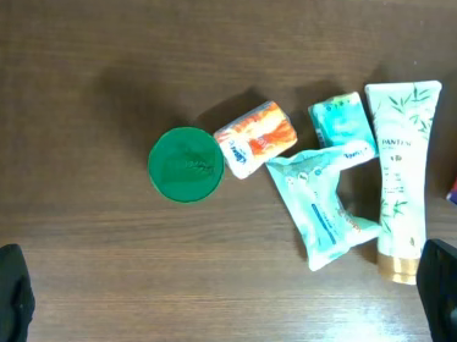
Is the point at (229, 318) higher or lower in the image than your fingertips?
lower
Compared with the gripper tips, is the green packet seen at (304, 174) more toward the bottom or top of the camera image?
top
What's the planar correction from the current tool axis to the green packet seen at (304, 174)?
79 mm right, then 150 mm down
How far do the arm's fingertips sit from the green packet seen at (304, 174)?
approx 317 mm
